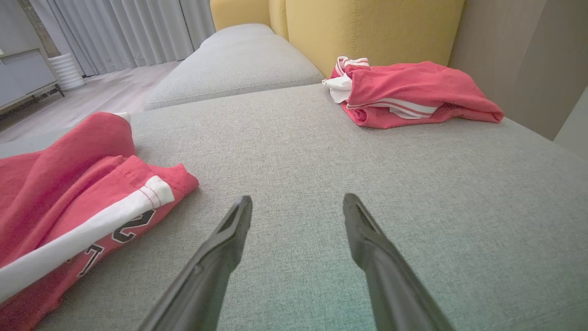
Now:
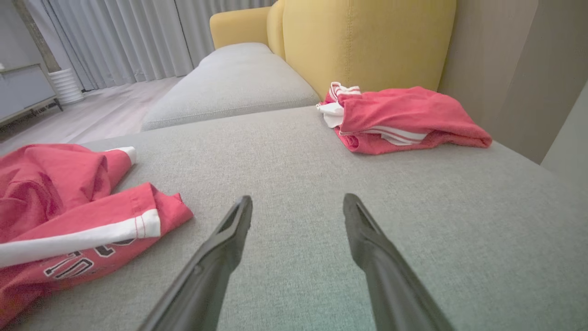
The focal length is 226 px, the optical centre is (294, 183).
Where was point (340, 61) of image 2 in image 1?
[346, 38]
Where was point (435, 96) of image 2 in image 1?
[445, 71]
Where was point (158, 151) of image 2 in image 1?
[161, 127]
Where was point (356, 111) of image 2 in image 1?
[365, 82]
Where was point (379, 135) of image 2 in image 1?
[388, 109]
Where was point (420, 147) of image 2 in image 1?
[429, 121]
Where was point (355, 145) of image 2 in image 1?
[363, 119]
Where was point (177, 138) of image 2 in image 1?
[180, 115]
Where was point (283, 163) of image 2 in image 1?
[289, 137]
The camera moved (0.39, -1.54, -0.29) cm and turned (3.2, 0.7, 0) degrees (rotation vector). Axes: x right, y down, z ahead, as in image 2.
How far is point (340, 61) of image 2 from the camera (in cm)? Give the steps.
Same point in image 1: (346, 38)
Lens distortion: small
With the camera's turn undone = (346, 38) rotated by (-3.2, -0.7, 0) degrees = (341, 56)
Shift in y = 56 − 61 = -5 px, too small to triangulate
Estimated depth ≈ 59.9 cm
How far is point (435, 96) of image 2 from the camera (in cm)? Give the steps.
Same point in image 1: (445, 71)
Lens distortion: small
With the camera's turn undone = (445, 71) rotated by (-3.2, -0.7, 0) degrees = (437, 87)
Shift in y = 87 − 96 = -9 px, too small to triangulate
Estimated depth ≈ 33.3 cm
